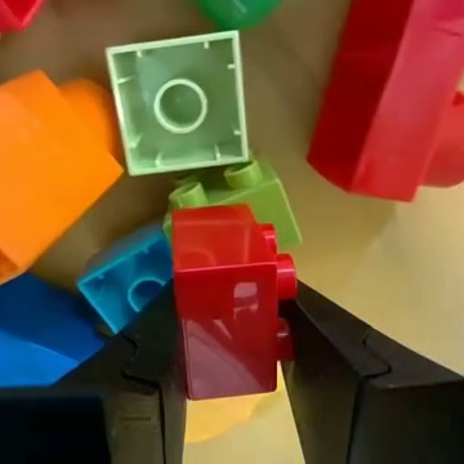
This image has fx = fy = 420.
Query: Please compute the straight-line distance between the green studded block @ x=178, y=75 and the red block @ x=401, y=141. Measure in m. Answer in JSON.
Result: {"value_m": 0.054}
Query: 0.01 m: is the green studded block @ x=178, y=75 wider than that? Answer in JSON.
Result: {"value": true}
Query: Camera-to-red block @ x=401, y=141 range? Measure in m. Answer in JSON.
Result: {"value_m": 0.095}
Query: Quick one: depth of the green studded block @ x=178, y=75? Measure in m. Answer in JSON.
Result: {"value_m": 0.101}
